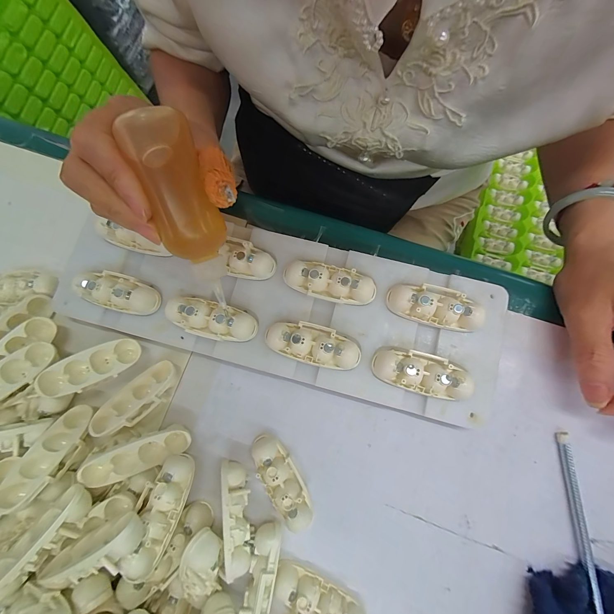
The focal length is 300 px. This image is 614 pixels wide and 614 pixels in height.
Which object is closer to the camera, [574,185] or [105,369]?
[105,369]

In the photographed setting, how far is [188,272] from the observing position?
0.220m

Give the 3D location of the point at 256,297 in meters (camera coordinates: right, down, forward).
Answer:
(-0.036, -0.007, 0.218)

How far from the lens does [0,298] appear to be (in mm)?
237

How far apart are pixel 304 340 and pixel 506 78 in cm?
21.8

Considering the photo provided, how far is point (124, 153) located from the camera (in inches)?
5.69

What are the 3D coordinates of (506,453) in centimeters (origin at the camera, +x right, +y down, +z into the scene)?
(13.8, 10.1, 20.8)

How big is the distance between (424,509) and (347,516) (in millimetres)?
52

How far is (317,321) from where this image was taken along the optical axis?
21.3 cm

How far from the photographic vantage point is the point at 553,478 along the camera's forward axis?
0.202 meters

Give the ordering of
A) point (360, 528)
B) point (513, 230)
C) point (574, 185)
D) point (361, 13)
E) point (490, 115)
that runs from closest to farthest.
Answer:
point (361, 13) → point (360, 528) → point (490, 115) → point (574, 185) → point (513, 230)

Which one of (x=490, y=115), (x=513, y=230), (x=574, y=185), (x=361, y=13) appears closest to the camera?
(x=361, y=13)

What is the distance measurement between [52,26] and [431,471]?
1167 mm

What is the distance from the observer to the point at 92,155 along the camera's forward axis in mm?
142

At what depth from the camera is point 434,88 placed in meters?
0.213

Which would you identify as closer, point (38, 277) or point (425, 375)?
point (425, 375)

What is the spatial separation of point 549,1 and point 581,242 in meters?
0.151

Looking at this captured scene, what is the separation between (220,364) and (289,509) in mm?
108

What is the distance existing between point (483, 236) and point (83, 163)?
1.803 feet

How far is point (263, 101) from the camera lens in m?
0.238

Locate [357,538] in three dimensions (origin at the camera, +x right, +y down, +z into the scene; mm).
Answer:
(34, 155, 201)

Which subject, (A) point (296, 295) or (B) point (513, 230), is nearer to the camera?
(A) point (296, 295)

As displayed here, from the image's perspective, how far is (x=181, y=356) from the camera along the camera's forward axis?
0.230 m
